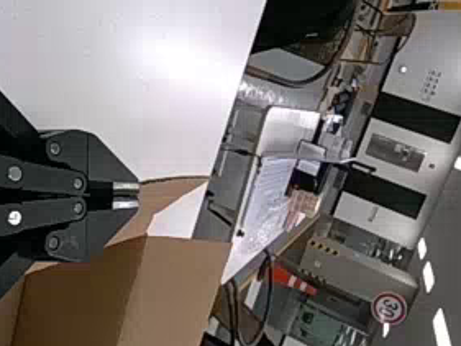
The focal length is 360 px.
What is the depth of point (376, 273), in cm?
788.9
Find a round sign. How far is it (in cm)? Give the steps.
Pixel: (389, 307)
Opposite edges: (371, 308), (406, 308)
Apparent size = 406 - 371 = 35 px
Physical size ≈ 44.5 cm
Depth = focal length · physical size / apparent size = 360 · 44.5 / 35 = 457.7 cm
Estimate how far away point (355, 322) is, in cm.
1099.2
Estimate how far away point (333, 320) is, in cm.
1102.7
